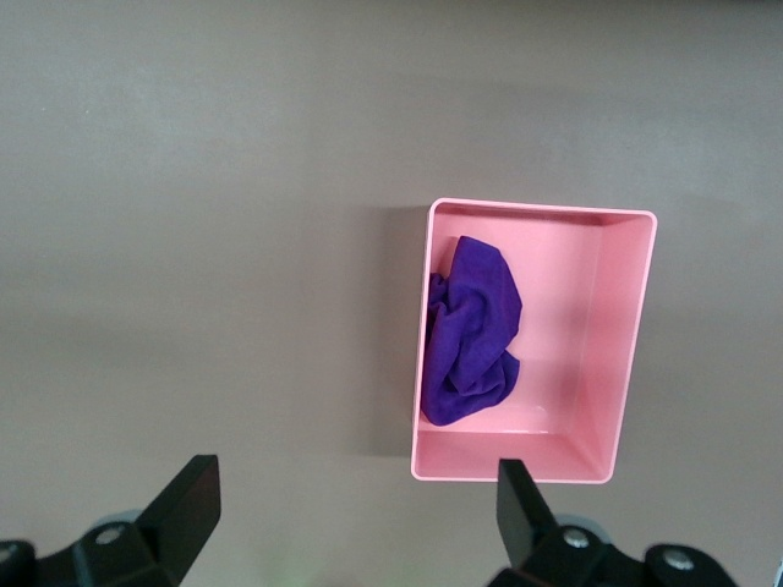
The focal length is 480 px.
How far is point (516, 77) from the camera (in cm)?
54.8
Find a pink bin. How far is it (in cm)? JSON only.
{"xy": [578, 262], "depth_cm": 59.8}
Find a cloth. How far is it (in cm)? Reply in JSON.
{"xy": [474, 306], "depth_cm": 55.9}
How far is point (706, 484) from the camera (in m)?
0.676
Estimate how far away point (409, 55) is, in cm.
53.7
